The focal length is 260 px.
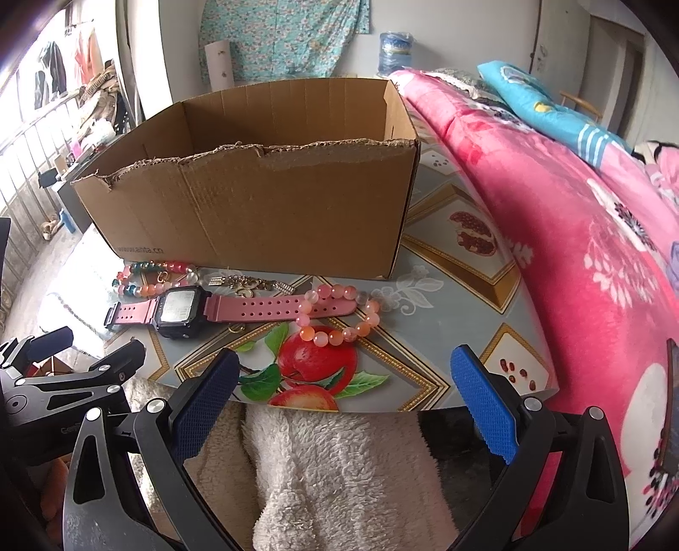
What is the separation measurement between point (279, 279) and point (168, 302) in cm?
9.4

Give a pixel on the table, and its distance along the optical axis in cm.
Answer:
[467,297], 19.4 cm

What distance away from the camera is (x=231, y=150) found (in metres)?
0.12

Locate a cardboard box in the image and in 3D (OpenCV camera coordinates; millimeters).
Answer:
[263,212], at (-52, -42, 154)

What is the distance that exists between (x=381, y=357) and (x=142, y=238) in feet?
0.75

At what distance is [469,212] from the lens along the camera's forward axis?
0.867 ft

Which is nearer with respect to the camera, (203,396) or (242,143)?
(203,396)

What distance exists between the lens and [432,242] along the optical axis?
23.0 cm

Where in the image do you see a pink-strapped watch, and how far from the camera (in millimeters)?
[178, 307], 168 millimeters

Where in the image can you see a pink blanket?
(573, 237)

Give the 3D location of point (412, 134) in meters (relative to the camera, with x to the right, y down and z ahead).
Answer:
(0.036, -0.078, 0.123)

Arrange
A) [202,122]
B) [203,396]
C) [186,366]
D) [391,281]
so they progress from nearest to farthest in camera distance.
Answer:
[203,396] → [186,366] → [391,281] → [202,122]

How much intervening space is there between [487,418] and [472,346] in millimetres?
106

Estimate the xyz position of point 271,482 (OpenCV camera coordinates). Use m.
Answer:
(-0.048, 0.129, 0.122)

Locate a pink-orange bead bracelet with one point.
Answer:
(340,314)

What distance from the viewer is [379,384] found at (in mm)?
153

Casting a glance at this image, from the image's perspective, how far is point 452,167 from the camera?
33.1 cm

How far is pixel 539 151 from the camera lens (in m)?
0.34

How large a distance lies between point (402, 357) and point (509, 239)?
23.5 centimetres

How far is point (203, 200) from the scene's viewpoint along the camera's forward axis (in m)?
0.15

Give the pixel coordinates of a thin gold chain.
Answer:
(246, 284)

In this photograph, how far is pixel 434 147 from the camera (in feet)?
1.23

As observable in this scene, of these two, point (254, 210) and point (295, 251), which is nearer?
point (254, 210)
